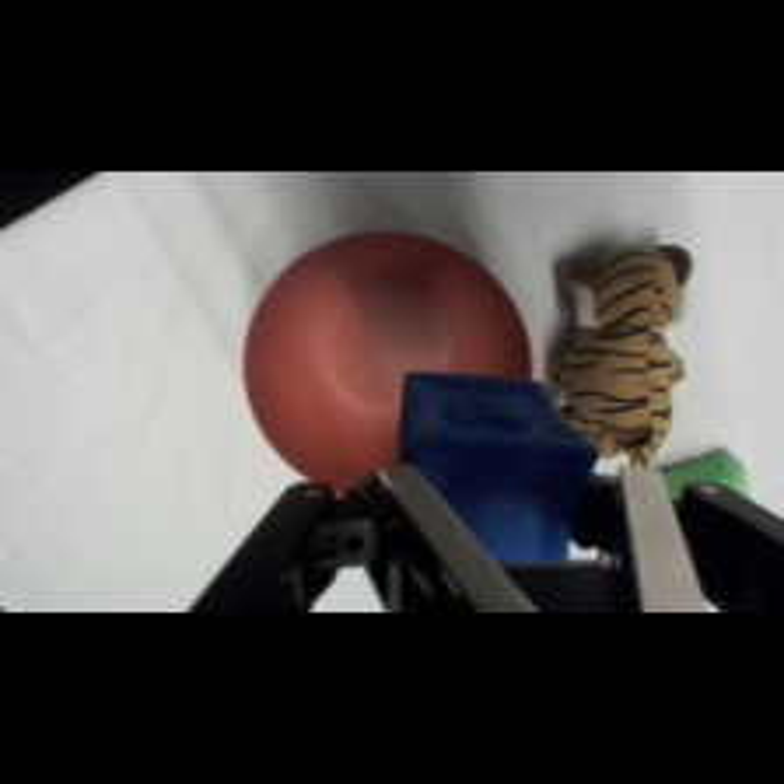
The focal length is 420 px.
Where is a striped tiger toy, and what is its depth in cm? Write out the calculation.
Pixel: (624, 351)
Endpoints: (603, 458), (634, 247)
Size in the image = sqrt((634 - 603)^2 + (458 - 247)^2) = 213 px
True size ≈ 12.5 cm
Distance = focal length * true size / size in the image = 420 * 12.5 / 213 = 24.6 cm
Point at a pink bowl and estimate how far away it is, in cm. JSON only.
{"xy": [358, 358], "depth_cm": 30.9}
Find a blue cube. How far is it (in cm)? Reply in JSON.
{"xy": [495, 460], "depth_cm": 12.2}
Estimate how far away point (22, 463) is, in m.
0.352
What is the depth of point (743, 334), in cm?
29.8
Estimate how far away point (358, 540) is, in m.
0.106
